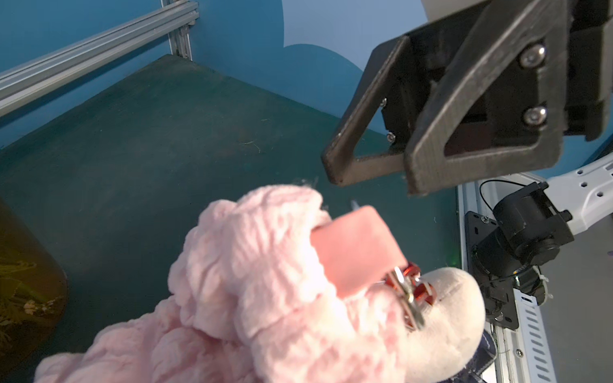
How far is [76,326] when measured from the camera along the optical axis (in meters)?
0.31

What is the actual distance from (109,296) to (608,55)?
43.9cm

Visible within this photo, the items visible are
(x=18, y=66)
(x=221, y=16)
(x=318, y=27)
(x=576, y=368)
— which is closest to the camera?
(x=576, y=368)

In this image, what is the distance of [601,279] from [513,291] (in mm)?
222

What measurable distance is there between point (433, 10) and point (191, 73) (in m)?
0.60

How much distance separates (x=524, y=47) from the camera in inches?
3.53

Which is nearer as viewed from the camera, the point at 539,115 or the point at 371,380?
the point at 371,380

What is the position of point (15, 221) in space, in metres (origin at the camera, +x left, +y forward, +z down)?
(0.246, 0.255, 0.023)

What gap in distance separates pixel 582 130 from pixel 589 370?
454 millimetres

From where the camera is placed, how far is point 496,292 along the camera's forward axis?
385mm

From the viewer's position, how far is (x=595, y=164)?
0.31m

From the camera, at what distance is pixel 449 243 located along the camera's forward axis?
1.474ft

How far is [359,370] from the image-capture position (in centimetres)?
7.2

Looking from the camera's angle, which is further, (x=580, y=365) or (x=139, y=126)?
(x=139, y=126)

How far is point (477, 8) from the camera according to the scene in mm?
109

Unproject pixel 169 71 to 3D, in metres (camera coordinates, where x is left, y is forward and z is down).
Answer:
(0.287, 0.610, -0.238)

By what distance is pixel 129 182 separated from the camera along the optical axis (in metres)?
0.42

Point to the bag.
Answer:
(241, 309)
